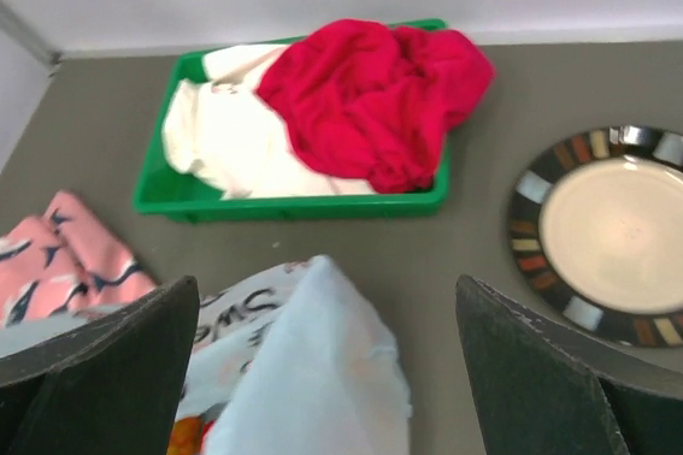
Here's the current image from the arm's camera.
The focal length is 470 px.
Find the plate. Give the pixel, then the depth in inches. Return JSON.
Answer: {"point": [634, 230], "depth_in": 18}
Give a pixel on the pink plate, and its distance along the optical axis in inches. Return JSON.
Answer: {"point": null, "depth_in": null}
